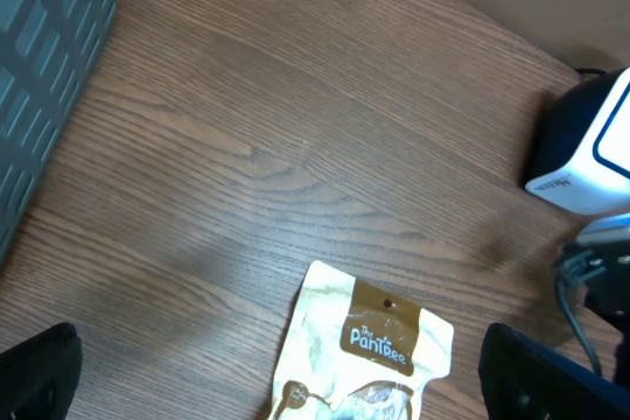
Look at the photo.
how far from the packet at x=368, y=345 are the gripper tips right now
26.2 cm

